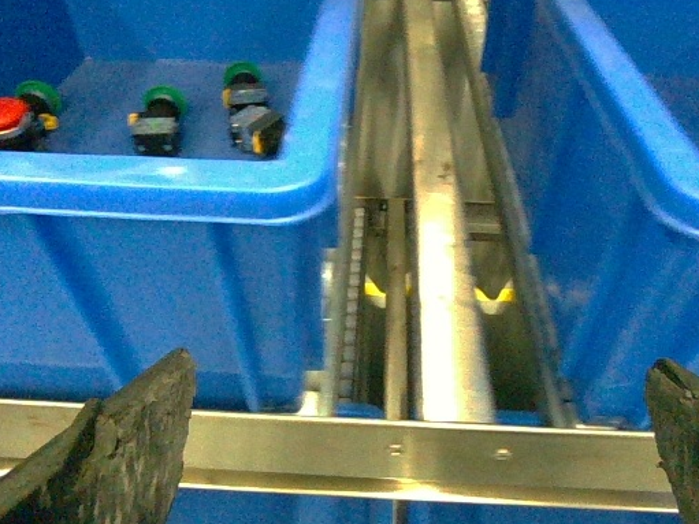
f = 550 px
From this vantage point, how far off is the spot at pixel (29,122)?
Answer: 45.4cm
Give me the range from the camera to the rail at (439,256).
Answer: 34.2cm
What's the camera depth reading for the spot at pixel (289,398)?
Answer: 28.4cm
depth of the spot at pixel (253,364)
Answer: 25.9cm
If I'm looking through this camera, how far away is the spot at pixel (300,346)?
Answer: 25.8cm
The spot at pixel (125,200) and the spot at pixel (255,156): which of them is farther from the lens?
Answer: the spot at pixel (255,156)
